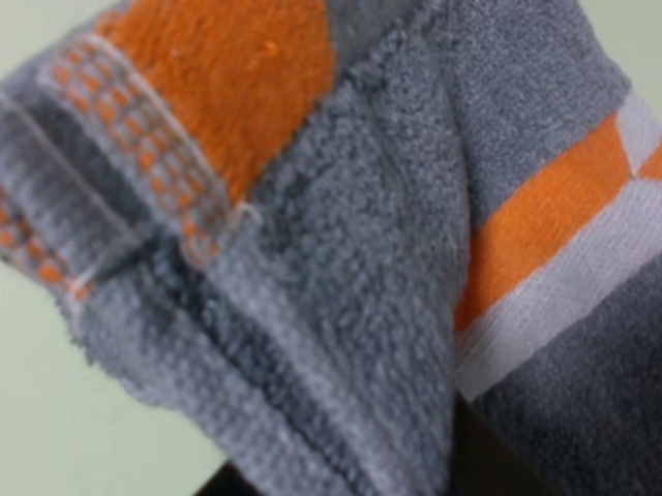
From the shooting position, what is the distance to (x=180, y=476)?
20.3 cm

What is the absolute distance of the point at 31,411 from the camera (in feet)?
0.669

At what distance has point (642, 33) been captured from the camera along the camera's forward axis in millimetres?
205

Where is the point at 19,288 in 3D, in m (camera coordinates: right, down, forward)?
(-0.100, 0.014, 0.205)

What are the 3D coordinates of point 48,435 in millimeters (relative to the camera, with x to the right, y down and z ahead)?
(-90, 61, 204)

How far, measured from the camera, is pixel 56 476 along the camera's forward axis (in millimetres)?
204

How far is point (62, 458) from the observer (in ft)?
0.668

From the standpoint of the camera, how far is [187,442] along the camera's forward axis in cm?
20.3

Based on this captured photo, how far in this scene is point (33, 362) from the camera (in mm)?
204

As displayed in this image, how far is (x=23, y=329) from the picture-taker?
0.671ft

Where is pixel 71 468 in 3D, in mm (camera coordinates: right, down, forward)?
(-83, 72, 204)

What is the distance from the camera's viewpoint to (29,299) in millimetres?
205
